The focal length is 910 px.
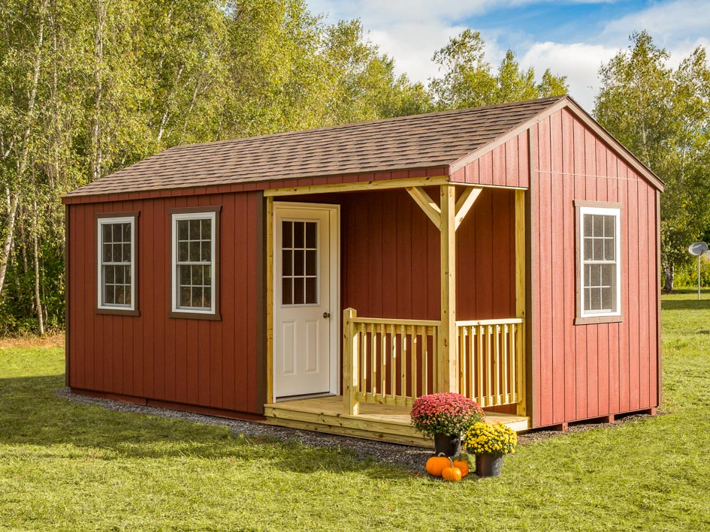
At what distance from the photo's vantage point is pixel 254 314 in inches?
382

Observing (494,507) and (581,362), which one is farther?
(581,362)

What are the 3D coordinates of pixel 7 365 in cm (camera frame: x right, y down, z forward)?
(-577, 166, 1516)

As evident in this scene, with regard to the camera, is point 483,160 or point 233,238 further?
point 233,238

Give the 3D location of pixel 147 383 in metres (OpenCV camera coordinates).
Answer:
(-2.49, 1.41, 10.96)

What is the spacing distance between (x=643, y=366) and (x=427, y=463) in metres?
3.98

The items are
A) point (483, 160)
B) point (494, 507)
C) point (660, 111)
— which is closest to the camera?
point (494, 507)

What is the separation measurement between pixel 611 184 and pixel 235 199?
4.03 m

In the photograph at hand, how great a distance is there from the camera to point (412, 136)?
369 inches

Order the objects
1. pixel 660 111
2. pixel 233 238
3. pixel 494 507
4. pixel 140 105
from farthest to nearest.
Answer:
pixel 660 111, pixel 140 105, pixel 233 238, pixel 494 507

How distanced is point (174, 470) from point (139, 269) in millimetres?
4389

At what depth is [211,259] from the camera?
1020 centimetres

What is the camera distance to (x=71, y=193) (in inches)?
471

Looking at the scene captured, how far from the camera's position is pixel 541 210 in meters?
8.82

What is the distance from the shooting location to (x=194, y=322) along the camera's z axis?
10398 mm

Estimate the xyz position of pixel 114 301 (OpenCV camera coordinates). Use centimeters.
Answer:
(-303, 45, 1152)

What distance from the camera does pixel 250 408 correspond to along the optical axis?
9.77 meters

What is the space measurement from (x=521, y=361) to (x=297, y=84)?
65.3 ft

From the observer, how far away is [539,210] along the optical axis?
8797mm

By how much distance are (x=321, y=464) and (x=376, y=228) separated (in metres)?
3.46

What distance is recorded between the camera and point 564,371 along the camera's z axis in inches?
356

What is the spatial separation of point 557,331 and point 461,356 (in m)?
1.25

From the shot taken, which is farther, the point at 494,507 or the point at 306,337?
the point at 306,337
